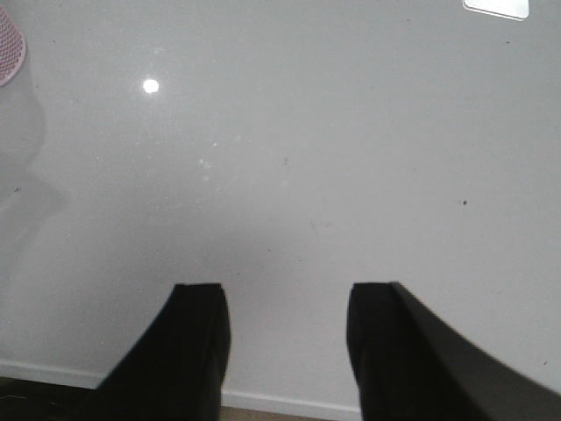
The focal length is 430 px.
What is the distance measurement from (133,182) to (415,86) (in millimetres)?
255

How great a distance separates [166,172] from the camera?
0.336m

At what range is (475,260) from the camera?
1.123ft

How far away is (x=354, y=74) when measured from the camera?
384mm

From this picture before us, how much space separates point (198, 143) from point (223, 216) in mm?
64

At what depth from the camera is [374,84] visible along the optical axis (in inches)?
15.08

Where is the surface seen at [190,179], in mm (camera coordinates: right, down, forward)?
(-68, -16, 337)

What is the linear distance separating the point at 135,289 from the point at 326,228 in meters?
0.148

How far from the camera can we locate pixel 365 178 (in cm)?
35.3

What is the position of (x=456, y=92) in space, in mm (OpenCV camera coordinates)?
(160, -97, 390)

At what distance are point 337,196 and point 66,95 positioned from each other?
23.0 cm

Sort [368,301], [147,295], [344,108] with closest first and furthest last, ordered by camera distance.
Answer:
[368,301] → [147,295] → [344,108]

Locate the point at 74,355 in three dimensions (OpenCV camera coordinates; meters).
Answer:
(-0.135, 0.103, 0.290)

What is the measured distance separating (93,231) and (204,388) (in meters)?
0.267

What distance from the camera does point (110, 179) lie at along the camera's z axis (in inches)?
12.97

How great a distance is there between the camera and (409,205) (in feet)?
1.150

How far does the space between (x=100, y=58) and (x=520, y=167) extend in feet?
1.201

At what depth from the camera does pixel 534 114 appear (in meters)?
0.392

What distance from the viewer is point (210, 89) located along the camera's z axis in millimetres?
363

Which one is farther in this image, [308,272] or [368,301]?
[308,272]

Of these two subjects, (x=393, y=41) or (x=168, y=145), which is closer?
(x=168, y=145)

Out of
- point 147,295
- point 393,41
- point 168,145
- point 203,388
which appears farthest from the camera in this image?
point 393,41

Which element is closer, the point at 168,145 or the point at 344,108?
the point at 168,145
